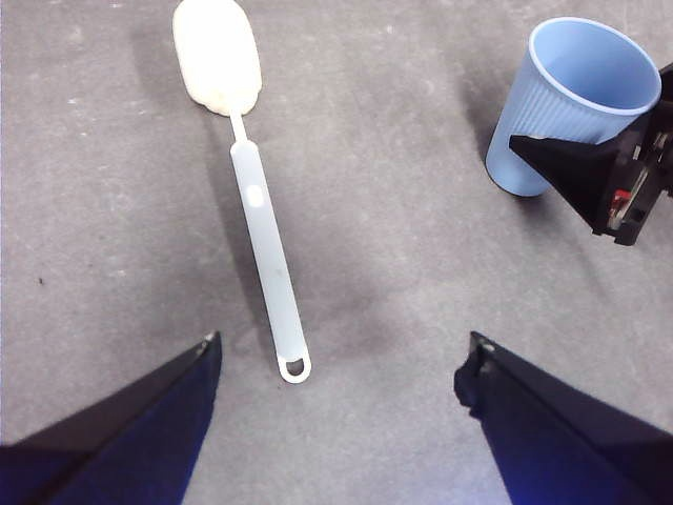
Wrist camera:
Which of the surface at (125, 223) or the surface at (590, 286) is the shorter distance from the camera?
The surface at (125, 223)
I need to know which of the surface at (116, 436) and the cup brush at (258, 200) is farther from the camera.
The cup brush at (258, 200)
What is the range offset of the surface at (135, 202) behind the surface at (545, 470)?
25.5 centimetres
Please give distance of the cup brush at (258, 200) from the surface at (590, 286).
25.7 centimetres
